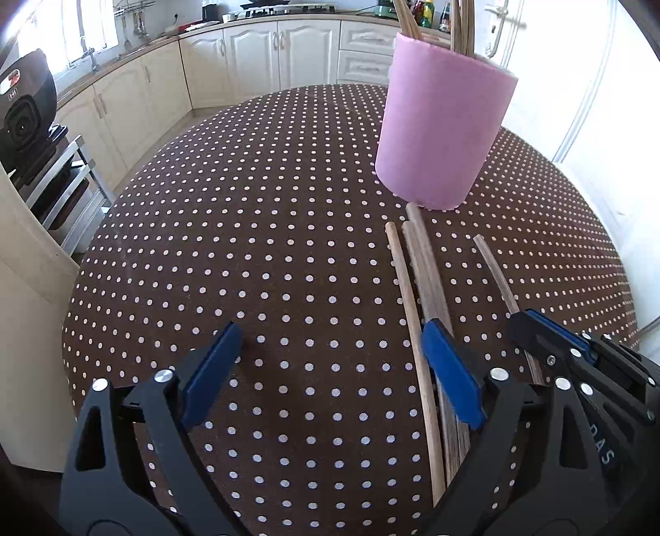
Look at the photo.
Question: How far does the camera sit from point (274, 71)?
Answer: 1.355 m.

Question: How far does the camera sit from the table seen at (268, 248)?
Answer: 0.148 m.

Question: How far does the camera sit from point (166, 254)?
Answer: 0.141 m.

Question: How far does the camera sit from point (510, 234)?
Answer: 0.167 m.

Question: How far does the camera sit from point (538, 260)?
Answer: 0.155 m.

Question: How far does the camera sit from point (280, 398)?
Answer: 0.103 m.

